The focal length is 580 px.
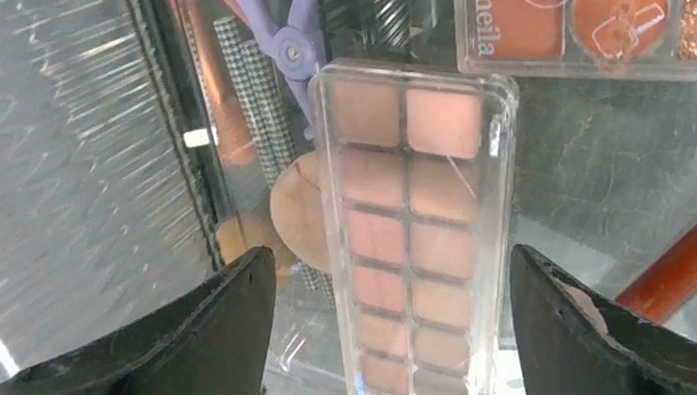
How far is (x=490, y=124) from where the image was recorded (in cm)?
13.5

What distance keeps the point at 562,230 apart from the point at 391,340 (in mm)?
77

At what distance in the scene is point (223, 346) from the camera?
10.5 centimetres

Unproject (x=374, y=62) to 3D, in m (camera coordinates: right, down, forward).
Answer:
(0.007, -0.034, 0.142)

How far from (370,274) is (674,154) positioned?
10.5 centimetres

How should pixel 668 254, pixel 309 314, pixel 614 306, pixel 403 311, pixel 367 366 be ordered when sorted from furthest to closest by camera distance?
pixel 309 314, pixel 367 366, pixel 403 311, pixel 668 254, pixel 614 306

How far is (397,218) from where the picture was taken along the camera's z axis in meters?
0.164

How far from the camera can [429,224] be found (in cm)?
16.0

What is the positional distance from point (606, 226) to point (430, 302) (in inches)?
2.98

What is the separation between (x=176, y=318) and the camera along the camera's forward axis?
98 mm

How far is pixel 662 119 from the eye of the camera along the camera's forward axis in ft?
0.564

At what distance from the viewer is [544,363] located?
0.363 feet

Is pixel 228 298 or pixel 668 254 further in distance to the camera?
pixel 668 254

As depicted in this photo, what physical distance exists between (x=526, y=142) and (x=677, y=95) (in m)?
0.051

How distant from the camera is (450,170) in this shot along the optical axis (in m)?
0.147

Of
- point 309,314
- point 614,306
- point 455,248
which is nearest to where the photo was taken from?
point 614,306

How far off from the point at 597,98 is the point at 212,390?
5.70 inches

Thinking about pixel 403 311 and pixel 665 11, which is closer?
pixel 665 11

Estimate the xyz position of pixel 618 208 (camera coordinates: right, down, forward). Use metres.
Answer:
(0.095, 0.004, 0.196)

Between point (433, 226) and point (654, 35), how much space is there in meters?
0.075

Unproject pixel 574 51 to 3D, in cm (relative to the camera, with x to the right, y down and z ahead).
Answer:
(4.8, -3.1, 11.7)

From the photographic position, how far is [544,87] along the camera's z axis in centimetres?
18.6

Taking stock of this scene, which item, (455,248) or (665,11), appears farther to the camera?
(455,248)
